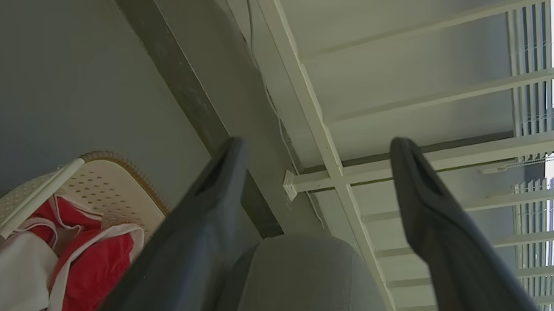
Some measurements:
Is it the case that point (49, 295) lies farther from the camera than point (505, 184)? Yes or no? No.
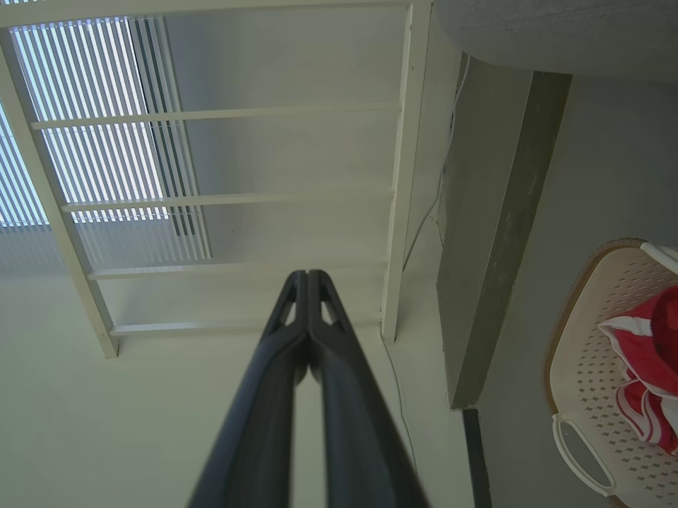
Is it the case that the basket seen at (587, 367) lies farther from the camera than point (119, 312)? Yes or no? No.
